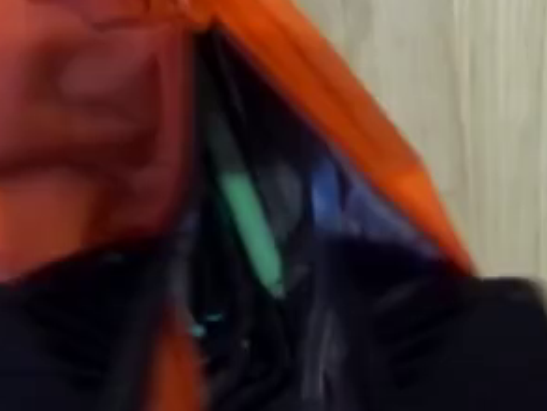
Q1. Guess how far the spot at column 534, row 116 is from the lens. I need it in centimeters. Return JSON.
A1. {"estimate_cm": 28.8}

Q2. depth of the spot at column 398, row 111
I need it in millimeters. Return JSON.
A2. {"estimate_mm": 265}

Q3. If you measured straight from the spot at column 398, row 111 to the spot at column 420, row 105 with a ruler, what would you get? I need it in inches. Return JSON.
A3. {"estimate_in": 0.4}

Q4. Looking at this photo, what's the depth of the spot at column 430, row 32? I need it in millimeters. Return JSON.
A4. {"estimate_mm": 264}

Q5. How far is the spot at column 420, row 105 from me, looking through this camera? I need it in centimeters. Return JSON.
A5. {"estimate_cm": 26.8}

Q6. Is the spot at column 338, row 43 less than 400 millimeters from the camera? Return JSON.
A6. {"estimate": true}

